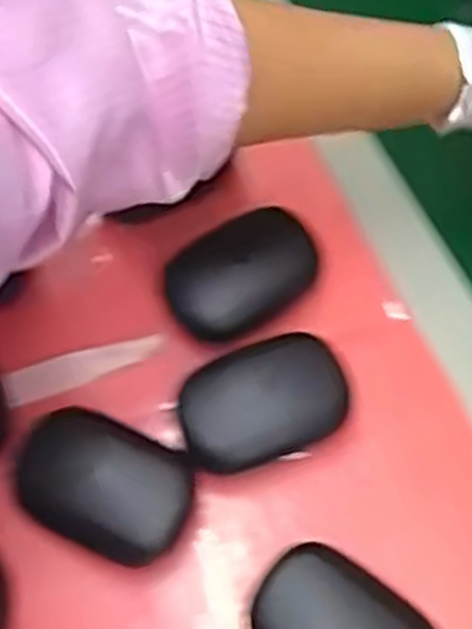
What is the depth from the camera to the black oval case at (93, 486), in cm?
40.4
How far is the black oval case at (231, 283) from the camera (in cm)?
45.6
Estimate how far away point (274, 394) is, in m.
0.405
